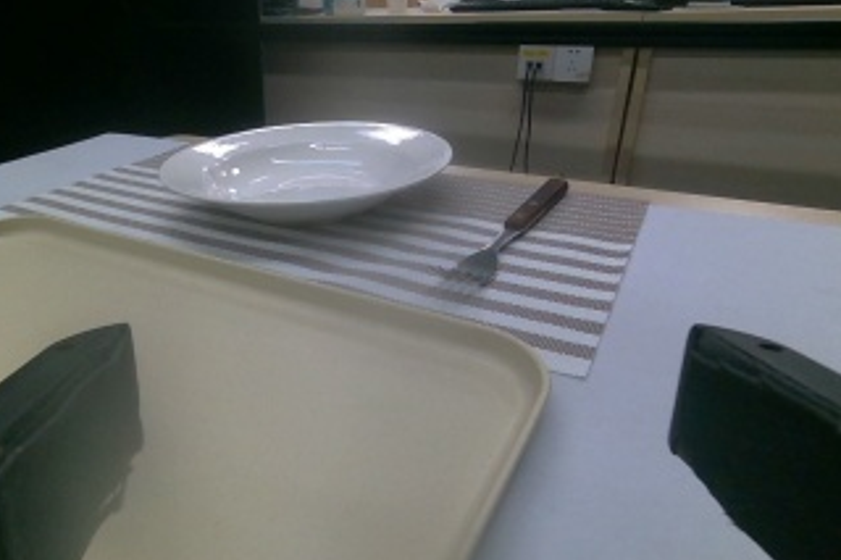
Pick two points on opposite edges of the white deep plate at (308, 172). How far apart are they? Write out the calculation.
Actual size ≈ 19.2 cm
Edges: (164, 183), (447, 163)
Size in pixels = √((447 − 164)² + (183 − 163)²) = 284 px
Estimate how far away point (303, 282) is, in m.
0.289
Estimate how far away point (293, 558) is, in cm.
16.0
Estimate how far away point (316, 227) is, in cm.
38.7
